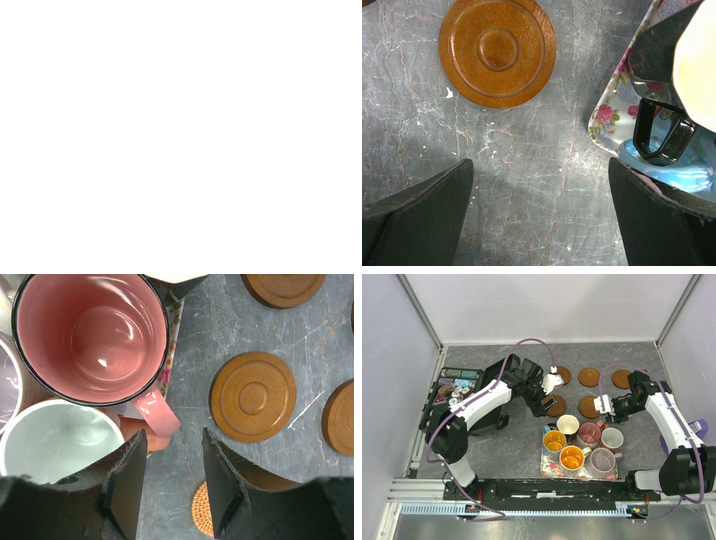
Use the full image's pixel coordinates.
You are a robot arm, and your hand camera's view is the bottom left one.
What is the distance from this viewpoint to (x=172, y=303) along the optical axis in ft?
0.816

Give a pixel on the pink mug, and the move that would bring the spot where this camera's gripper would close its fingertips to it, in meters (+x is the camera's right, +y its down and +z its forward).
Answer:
(90, 334), offset (-0.084, -0.089, 0.086)

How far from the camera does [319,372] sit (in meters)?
0.309

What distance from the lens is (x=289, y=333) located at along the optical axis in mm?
292

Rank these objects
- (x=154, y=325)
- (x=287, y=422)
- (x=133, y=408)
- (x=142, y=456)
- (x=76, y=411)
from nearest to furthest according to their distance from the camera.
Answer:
(x=142, y=456), (x=154, y=325), (x=76, y=411), (x=133, y=408), (x=287, y=422)

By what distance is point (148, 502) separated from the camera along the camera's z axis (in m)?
0.294

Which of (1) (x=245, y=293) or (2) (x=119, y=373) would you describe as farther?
(1) (x=245, y=293)

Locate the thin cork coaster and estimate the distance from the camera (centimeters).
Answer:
(201, 509), 30.4 centimeters

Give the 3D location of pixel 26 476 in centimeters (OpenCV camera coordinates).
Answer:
(-10.5, 4.8, 16.6)

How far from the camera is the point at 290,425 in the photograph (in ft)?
1.031

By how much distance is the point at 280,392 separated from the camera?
0.291 meters

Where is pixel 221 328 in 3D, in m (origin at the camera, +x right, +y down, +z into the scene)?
(0.052, -0.090, 0.274)

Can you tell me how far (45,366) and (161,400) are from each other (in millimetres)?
74

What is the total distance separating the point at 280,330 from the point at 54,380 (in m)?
0.258

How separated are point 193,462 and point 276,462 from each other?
11.6 cm

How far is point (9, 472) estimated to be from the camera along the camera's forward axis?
0.155 m

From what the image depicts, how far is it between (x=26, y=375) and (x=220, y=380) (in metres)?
0.188

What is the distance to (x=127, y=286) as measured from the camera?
151mm

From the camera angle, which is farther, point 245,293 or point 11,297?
point 245,293
